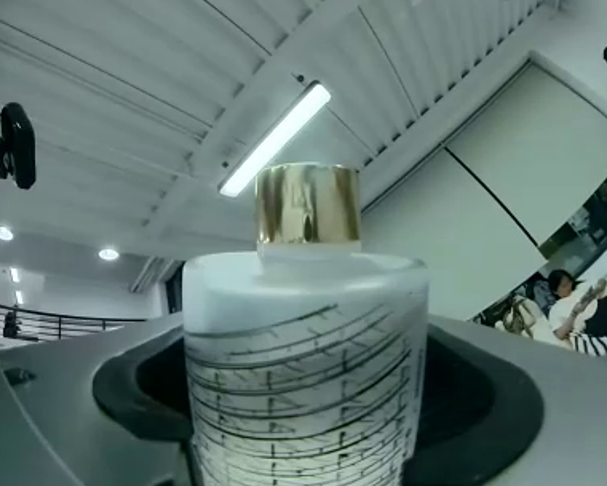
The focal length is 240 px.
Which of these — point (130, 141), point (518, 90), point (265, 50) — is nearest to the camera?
point (265, 50)

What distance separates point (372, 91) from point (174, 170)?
2.02 metres

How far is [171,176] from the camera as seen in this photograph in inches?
78.46

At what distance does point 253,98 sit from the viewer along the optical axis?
4.975 ft

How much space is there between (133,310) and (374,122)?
8.24 meters

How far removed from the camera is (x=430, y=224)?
2.70m

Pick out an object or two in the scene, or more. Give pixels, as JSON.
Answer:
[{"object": "gold cap", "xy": [307, 207]}]

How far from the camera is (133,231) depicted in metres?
2.30

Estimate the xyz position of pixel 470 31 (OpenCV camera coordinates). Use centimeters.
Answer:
(182.8, -217.5, 161.5)

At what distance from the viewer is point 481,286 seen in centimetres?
227.7

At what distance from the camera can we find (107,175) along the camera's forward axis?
5.651ft

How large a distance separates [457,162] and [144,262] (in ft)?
25.70

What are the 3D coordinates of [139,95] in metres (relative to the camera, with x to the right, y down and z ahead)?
(-1.161, -0.971, 1.277)

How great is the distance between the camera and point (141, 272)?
652.9 centimetres

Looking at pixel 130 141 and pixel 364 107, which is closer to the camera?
pixel 130 141

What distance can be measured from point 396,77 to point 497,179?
5.360ft

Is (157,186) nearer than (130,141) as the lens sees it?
No

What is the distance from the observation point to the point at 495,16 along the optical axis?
1.49 meters
